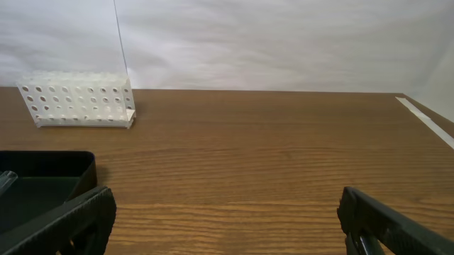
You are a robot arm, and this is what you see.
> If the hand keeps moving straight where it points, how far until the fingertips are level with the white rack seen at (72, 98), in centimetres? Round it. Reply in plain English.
The gripper's remaining advance to be level with the white rack is 30 centimeters.
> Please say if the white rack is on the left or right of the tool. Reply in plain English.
To grasp the white rack, the jaws have to slide left.
